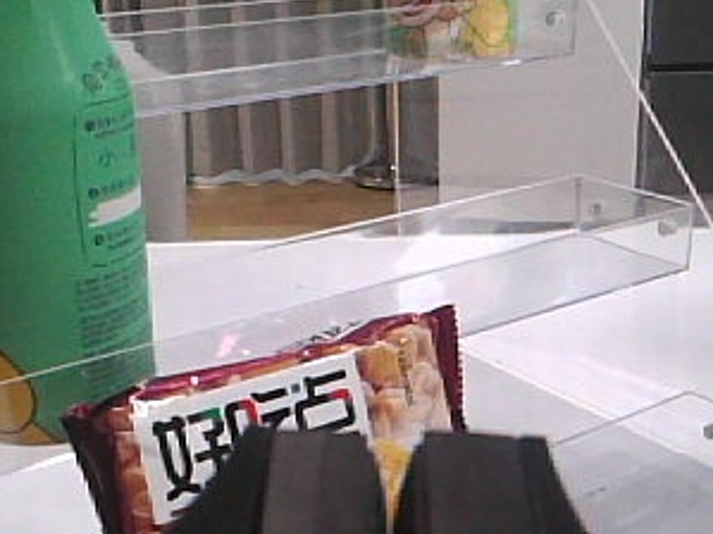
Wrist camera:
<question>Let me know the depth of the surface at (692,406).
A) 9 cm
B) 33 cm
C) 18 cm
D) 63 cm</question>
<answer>D)</answer>
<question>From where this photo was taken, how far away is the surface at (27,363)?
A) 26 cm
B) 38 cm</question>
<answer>B)</answer>
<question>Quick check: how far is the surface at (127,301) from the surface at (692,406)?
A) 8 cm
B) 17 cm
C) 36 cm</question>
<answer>C)</answer>
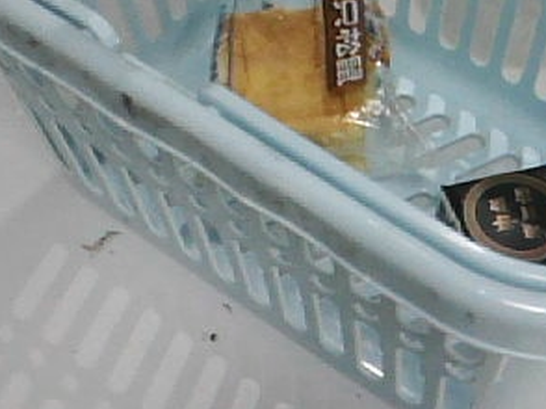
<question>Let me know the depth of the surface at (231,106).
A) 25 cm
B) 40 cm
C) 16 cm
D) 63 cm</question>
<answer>A)</answer>
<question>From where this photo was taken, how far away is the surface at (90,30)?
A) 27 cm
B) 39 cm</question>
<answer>A)</answer>
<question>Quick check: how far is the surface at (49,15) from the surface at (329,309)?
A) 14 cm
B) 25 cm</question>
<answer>A)</answer>
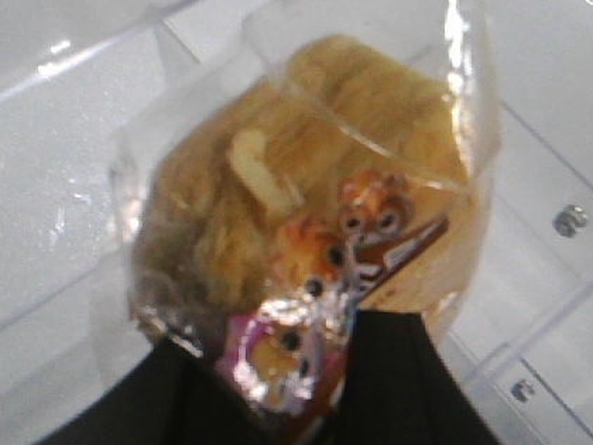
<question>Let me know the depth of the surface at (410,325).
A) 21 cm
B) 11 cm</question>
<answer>B)</answer>
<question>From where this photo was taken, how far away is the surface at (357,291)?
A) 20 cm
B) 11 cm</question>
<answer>B)</answer>
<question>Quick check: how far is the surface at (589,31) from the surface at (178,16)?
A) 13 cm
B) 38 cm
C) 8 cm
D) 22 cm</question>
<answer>D)</answer>
